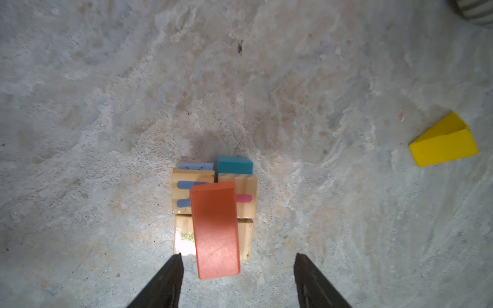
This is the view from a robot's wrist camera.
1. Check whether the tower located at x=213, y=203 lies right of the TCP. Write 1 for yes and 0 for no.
0
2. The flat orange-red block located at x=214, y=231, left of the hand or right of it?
left
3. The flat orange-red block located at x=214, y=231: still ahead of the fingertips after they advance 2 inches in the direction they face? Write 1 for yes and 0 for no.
0
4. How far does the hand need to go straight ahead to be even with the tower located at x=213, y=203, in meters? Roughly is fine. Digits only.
0.03
